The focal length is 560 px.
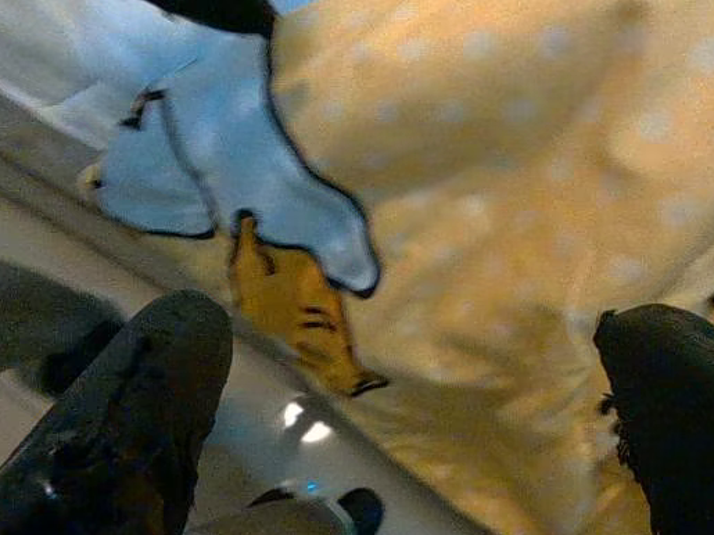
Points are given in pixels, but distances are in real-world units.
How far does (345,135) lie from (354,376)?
17.1 centimetres

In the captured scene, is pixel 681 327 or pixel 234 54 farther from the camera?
pixel 234 54

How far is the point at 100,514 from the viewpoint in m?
0.060

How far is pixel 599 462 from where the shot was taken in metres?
0.268

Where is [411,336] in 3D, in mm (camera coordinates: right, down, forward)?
(29, 37, 301)

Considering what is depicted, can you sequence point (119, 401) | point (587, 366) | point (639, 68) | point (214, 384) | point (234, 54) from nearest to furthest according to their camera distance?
point (119, 401) < point (214, 384) < point (639, 68) < point (587, 366) < point (234, 54)

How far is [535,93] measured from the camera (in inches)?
8.47

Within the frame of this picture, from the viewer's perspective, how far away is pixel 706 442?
7.1 cm

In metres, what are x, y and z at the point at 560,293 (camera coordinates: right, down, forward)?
(0.085, 0.011, 0.234)

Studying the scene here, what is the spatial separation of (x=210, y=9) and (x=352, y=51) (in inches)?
2.37

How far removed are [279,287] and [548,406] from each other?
173 mm

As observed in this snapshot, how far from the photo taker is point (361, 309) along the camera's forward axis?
1.035 ft

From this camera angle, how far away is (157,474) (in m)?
0.068

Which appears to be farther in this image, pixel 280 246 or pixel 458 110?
pixel 280 246

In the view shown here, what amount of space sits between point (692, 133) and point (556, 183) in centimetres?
5.3

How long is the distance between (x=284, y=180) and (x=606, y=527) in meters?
0.262

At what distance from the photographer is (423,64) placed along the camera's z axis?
22.8cm

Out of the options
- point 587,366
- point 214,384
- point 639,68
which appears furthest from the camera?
point 587,366

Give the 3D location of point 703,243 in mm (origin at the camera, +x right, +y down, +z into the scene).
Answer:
(125, -9, 198)

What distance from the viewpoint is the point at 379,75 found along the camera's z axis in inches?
9.29

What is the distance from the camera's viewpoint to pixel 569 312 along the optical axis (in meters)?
0.231

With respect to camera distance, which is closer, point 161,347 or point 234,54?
point 161,347

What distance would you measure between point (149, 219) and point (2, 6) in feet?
0.549
